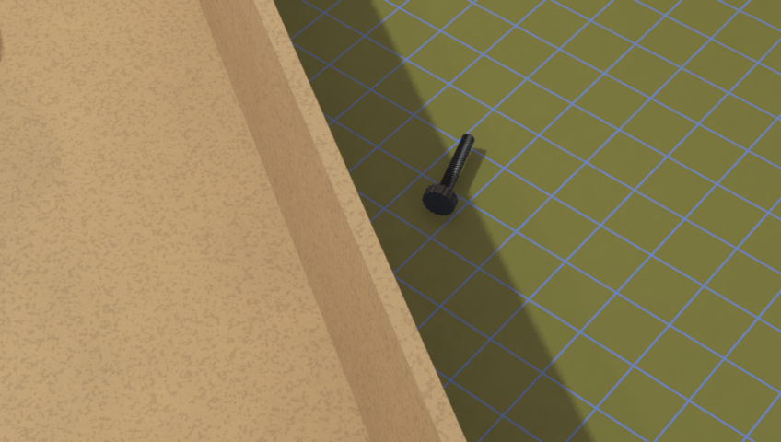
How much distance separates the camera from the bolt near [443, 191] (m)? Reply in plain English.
Its depth is about 0.416 m.
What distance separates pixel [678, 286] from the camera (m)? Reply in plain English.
I'd say 0.405 m.
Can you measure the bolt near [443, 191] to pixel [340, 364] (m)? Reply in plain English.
I'd say 0.060 m.
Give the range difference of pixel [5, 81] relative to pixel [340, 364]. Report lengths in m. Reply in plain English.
0.068 m farther.
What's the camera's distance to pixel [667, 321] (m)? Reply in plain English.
The depth is 0.398 m.
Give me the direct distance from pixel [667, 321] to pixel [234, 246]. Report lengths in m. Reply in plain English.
It's about 0.119 m.
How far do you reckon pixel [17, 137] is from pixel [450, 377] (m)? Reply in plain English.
I get 0.150 m.
